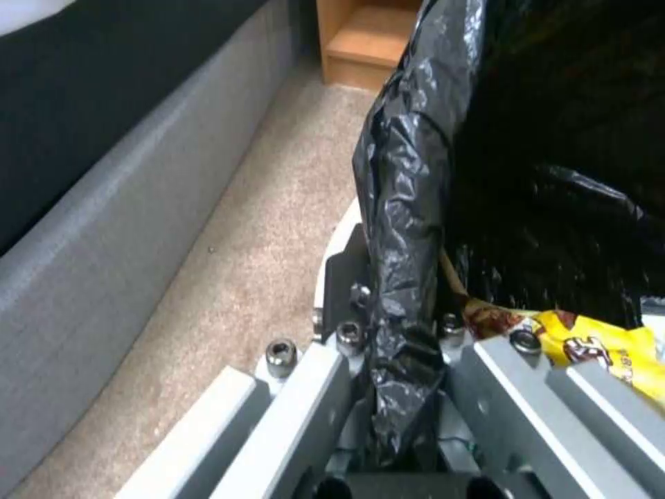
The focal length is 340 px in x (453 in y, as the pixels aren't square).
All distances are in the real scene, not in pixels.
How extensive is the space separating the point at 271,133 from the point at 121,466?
1.671 feet

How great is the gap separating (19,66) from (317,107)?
1.673 feet

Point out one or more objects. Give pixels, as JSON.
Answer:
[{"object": "yellow wrapper", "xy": [609, 346]}, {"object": "black liner", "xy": [415, 172]}]

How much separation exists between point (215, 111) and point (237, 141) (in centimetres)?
8.5

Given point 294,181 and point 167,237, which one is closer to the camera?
point 167,237

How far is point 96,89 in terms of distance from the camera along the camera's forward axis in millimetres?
390

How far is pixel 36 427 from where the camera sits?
390 millimetres

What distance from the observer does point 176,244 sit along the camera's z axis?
0.530m

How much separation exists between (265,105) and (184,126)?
25.9cm

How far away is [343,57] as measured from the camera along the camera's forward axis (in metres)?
0.743

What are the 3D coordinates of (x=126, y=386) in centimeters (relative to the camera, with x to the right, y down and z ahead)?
(-28.0, 13.7, 45.7)

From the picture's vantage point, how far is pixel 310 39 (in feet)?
2.844

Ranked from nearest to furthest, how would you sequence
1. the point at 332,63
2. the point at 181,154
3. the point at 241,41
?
1. the point at 181,154
2. the point at 241,41
3. the point at 332,63

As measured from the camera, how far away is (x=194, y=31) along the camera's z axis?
1.623 feet

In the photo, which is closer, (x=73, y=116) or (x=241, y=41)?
(x=73, y=116)

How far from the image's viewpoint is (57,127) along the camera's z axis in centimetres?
36.5

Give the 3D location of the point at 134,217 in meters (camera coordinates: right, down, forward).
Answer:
(-0.260, -0.035, 0.443)

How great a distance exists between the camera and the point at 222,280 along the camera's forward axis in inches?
20.46
